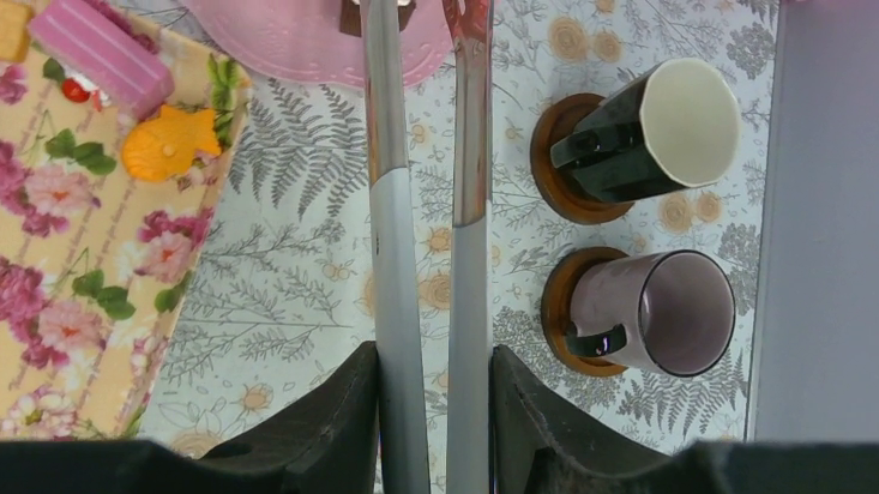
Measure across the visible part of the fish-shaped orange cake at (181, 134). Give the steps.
Real span ≈ 6.1 cm
Endpoints: (124, 166), (214, 117)
Span in pixels = √((214 − 124)² + (166 − 117)²) = 102 px
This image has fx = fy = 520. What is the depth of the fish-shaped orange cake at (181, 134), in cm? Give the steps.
Depth = focal length × real span ÷ span in pixels = 520 × 6.1 ÷ 102 = 31.1 cm
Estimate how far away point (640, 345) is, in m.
0.343
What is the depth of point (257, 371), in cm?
34.7
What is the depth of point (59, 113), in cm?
30.4
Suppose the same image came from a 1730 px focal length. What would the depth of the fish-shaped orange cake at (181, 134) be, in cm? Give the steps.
Depth = focal length × real span ÷ span in pixels = 1730 × 6.1 ÷ 102 = 103.5 cm
